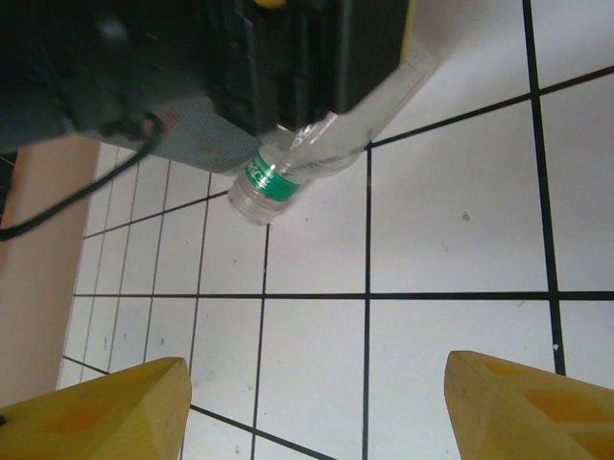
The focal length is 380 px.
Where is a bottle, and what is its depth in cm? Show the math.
Position in the image: (293, 158)
Opposite edges: (231, 203), (434, 60)
Span in the image = √((434 − 231)² + (203 − 60)²) = 248 px
Real span ≈ 16.5 cm
Distance = focal length × real span / span in the image = 380 × 16.5 / 248 = 25.3 cm
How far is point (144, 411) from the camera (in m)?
0.07
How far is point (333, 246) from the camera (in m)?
0.26
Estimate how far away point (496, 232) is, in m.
0.19
